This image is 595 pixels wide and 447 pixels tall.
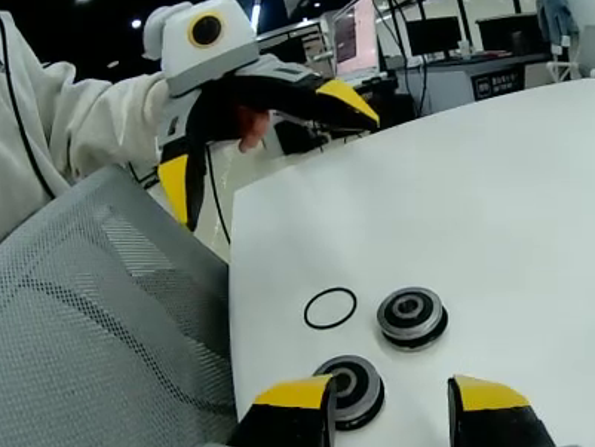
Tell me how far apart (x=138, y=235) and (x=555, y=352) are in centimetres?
36.6

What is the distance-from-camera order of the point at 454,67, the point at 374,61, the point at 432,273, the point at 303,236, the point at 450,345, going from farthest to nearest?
the point at 454,67 → the point at 374,61 → the point at 303,236 → the point at 432,273 → the point at 450,345

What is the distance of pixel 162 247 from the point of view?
328 mm

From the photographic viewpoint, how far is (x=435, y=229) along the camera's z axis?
0.27 m

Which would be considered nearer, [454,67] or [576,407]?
[576,407]

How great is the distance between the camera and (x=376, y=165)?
0.48 metres

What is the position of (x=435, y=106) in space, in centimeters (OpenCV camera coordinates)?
(102.6, -93.2, 215.3)

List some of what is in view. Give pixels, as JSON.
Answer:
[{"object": "ring", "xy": [328, 308]}]

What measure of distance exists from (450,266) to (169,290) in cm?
26.5

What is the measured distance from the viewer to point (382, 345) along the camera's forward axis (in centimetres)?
18.9

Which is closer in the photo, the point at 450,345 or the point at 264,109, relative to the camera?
the point at 450,345

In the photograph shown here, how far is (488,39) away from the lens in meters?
2.38

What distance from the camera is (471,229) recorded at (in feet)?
0.82

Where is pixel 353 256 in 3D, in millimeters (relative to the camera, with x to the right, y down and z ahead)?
(52, 31, 290)

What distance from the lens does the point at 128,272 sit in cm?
25.9

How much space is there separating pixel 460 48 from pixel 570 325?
2.57 meters

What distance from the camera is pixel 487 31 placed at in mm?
2380

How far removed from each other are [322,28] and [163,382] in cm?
522.1
